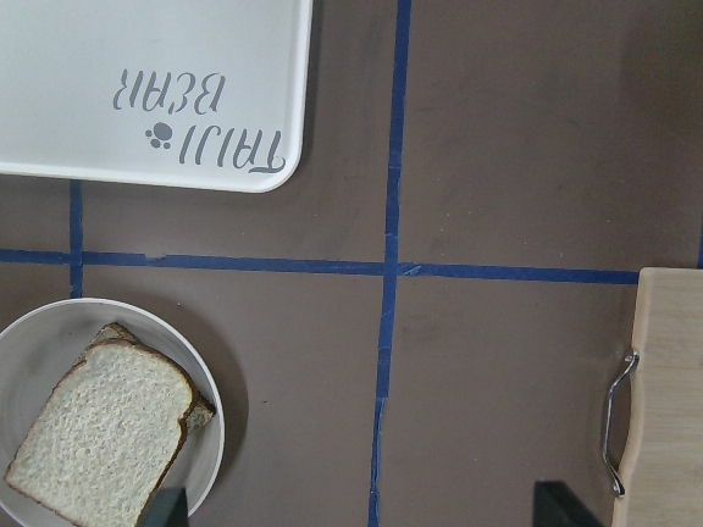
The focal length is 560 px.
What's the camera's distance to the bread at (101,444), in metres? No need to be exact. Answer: 0.44
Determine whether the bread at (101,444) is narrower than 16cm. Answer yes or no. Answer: Yes
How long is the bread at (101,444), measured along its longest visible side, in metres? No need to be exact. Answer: 0.16
